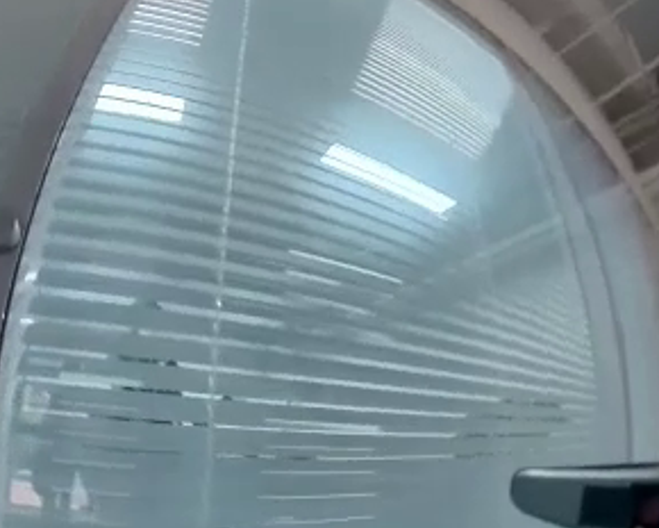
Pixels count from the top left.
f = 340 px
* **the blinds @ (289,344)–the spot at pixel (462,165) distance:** 45.7 cm.
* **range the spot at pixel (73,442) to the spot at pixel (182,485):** 8.2 cm.
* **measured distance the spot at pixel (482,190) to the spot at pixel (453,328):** 29.0 cm.
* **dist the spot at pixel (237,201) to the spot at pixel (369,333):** 17.3 cm.
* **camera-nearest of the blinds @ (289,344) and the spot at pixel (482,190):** The blinds @ (289,344).
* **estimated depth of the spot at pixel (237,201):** 31.5 cm.
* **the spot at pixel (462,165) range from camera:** 58.6 cm.
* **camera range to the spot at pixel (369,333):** 32.9 cm.
